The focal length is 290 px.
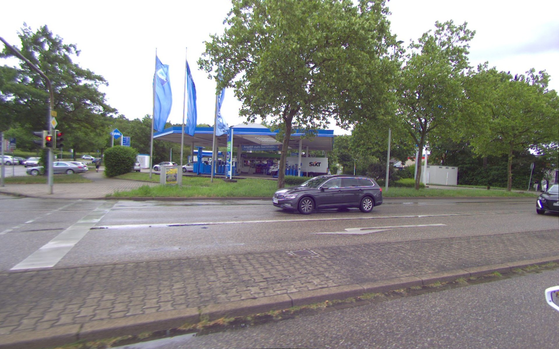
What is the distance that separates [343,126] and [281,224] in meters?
14.9

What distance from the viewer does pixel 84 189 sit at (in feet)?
47.9

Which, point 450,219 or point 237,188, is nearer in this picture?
point 450,219

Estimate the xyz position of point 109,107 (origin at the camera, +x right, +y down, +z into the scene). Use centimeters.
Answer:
(-1320, -511, 2194)

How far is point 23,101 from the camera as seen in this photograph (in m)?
21.3

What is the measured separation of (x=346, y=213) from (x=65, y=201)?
34.5ft

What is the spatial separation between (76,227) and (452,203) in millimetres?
16395

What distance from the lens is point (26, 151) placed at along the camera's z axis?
6880cm

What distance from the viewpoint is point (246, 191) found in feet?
51.9

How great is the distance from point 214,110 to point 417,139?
53.6 ft

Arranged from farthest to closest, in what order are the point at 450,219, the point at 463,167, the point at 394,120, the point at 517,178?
the point at 463,167, the point at 517,178, the point at 394,120, the point at 450,219

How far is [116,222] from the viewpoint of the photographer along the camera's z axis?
7.19m

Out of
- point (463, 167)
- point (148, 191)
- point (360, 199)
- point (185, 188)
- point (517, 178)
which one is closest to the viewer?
point (360, 199)

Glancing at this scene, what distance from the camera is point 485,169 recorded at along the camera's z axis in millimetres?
42522

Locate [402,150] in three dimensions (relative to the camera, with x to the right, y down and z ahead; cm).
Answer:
(1783, -372, 4227)

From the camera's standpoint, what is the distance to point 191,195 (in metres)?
14.5

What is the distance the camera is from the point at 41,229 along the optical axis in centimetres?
622

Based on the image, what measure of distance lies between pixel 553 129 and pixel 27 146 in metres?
108

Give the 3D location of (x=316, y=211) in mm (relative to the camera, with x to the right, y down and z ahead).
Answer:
(1263, 1223, 10505)

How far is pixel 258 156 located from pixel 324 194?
41.1 meters

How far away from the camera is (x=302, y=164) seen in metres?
35.3

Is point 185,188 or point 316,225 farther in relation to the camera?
point 185,188

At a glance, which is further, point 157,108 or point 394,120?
point 157,108
